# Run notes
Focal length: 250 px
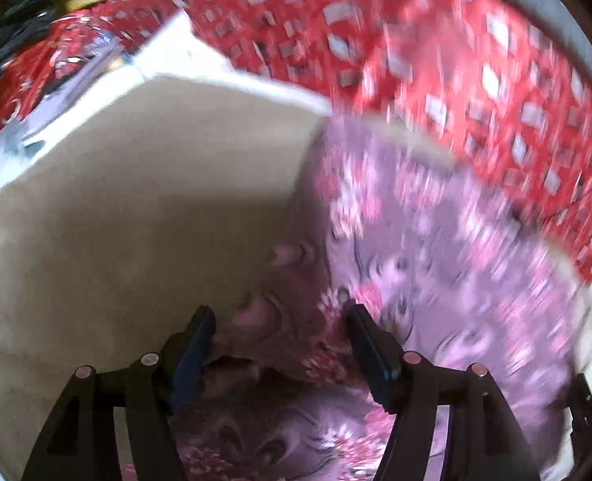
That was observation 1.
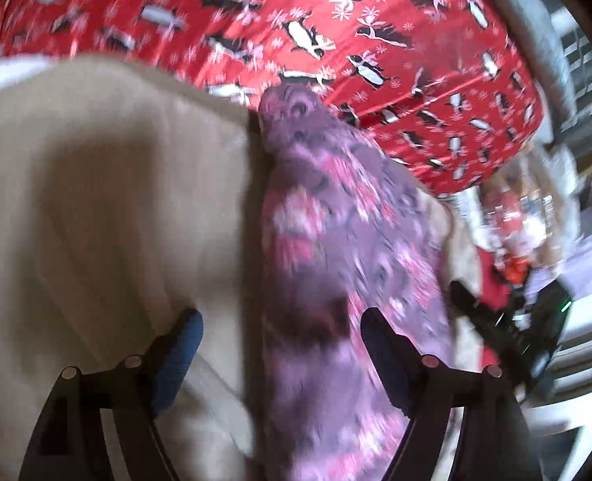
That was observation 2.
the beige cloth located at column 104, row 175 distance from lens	10 centimetres
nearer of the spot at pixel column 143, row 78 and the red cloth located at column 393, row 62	The spot at pixel column 143, row 78
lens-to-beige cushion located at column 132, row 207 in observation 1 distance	13 centimetres
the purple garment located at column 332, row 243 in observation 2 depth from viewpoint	12 centimetres
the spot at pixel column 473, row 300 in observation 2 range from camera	21 centimetres
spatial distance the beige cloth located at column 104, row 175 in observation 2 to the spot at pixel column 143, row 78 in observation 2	8 centimetres
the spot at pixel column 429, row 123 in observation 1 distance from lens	29 centimetres
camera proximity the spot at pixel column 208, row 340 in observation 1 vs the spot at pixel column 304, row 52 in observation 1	The spot at pixel column 208, row 340 in observation 1
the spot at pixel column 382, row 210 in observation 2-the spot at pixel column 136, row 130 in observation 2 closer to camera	The spot at pixel column 136, row 130 in observation 2
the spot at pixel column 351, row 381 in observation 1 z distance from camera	10 centimetres
